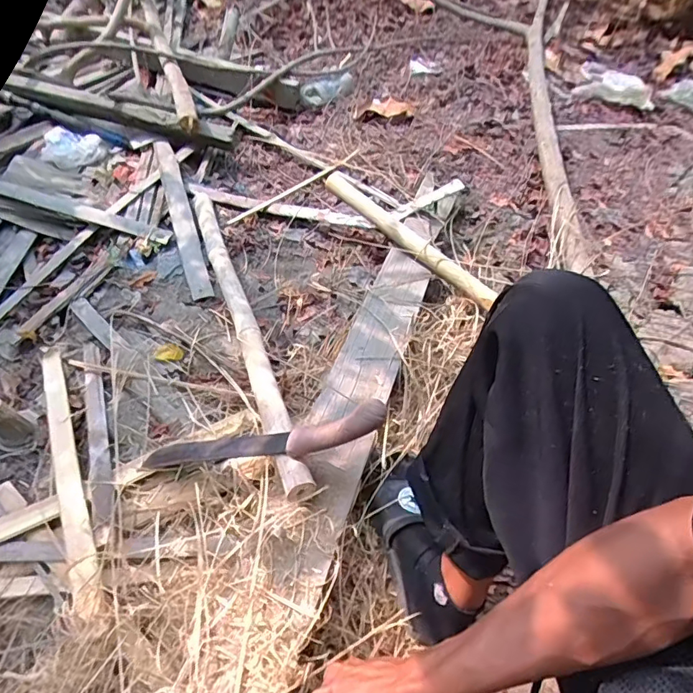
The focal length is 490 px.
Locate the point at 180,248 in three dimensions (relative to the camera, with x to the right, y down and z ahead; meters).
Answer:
(-0.373, -0.221, 1.108)

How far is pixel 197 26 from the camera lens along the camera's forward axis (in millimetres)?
2053

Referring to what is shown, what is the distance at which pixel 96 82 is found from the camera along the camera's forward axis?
5.825 ft

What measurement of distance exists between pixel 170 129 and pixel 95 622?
124.8 cm

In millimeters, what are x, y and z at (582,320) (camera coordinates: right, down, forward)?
(190, -21, 397)

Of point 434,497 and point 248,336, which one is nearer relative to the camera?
point 434,497

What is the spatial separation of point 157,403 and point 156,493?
0.552ft

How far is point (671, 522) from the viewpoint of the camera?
12.17 inches

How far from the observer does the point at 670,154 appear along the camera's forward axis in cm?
132.9

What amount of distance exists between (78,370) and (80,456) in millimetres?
208

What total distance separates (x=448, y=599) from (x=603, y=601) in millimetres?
286

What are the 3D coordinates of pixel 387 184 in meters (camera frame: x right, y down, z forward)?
(0.106, -0.420, 1.274)

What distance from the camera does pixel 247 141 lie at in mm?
1494

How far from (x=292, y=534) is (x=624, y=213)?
108.8cm

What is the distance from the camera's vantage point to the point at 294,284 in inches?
41.86

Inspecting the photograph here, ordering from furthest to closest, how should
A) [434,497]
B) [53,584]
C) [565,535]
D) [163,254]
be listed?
[163,254], [53,584], [434,497], [565,535]

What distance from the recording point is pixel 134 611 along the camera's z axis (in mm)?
609

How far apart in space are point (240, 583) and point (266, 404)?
240 millimetres

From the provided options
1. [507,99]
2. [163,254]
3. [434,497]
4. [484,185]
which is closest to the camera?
[434,497]

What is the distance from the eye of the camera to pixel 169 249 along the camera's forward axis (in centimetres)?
110.7

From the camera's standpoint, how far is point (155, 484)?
751 millimetres

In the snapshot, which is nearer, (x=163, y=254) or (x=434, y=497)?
(x=434, y=497)

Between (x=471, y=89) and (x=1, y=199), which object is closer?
(x=1, y=199)
